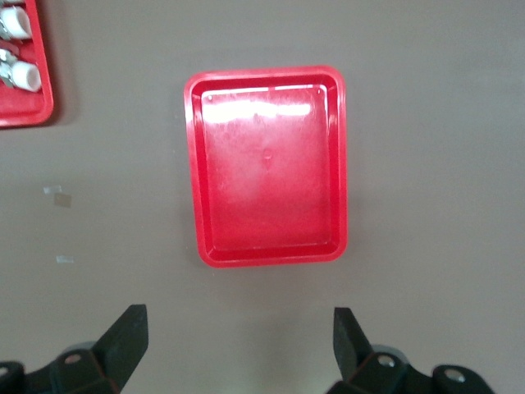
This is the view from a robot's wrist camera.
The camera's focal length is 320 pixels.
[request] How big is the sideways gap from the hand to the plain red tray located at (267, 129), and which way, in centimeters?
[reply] right 1.9
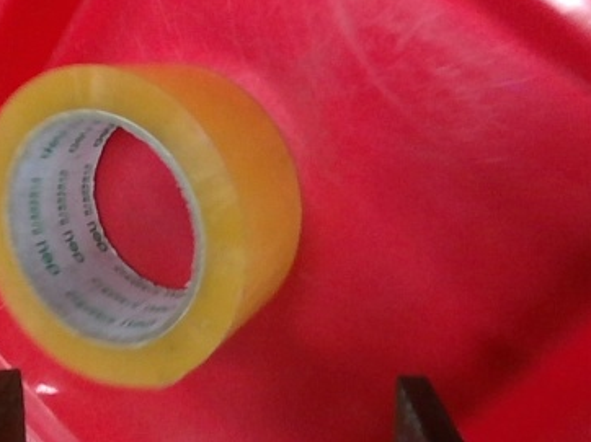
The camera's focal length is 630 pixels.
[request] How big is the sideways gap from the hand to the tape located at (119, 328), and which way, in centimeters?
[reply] left 4.0
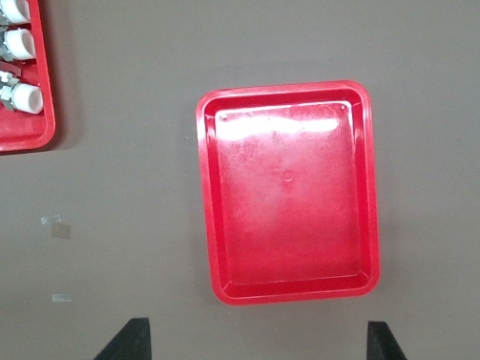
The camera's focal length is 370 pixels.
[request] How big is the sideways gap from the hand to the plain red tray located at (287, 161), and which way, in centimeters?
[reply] right 1.6
